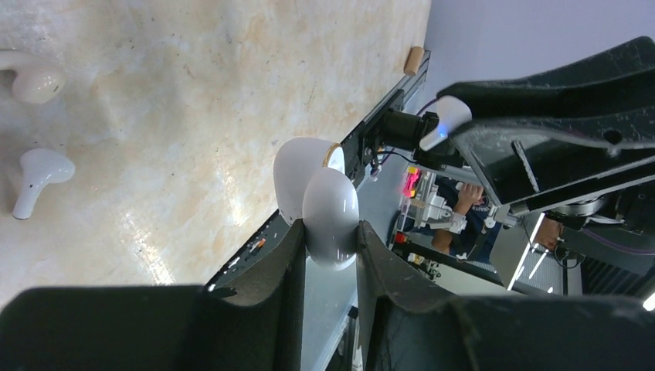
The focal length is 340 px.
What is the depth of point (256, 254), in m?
0.338
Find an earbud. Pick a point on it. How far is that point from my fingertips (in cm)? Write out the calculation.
Where the fingertips would meet: pixel (333, 229), depth ~ 14.9 cm
Earbud: pixel (39, 81), depth ~ 12.7 cm
Forward = object depth - fingertip depth = 12.7 - 14.9 = -2.2 cm
Right of the fingertips ~ -11.2 cm
Down from the fingertips ~ -5.9 cm
Straight-line distance = sqrt(forward**2 + right**2 + down**2) = sqrt((-2.2)**2 + (-11.2)**2 + (-5.9)**2) = 12.8 cm
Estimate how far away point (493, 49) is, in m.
0.713
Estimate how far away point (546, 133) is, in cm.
15.6
